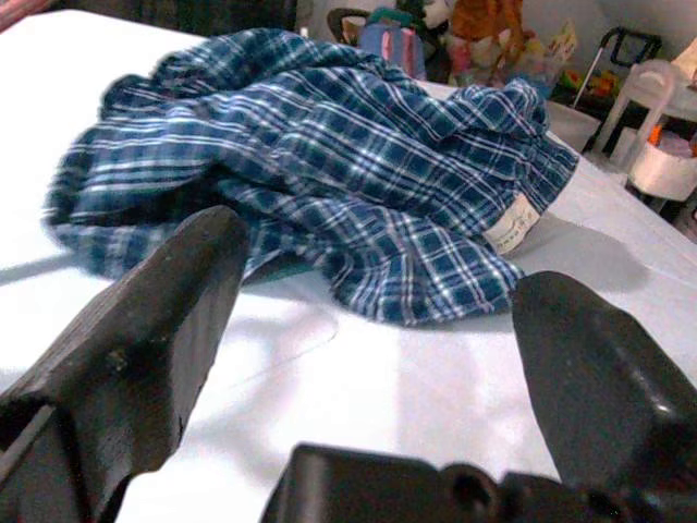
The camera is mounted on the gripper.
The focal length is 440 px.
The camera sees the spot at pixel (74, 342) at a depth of 2.3in.
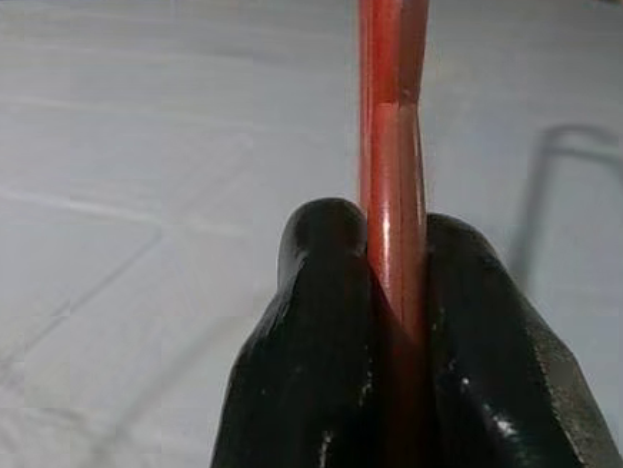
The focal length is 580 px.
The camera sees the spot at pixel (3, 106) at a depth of 16.9in.
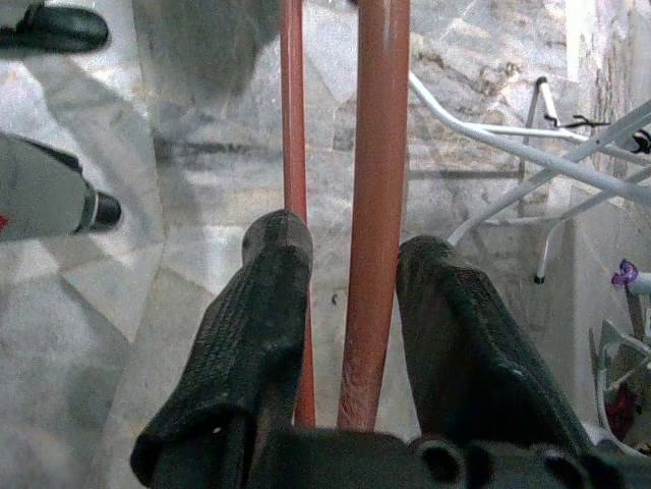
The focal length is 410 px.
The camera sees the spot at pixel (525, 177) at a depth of 44.8in.
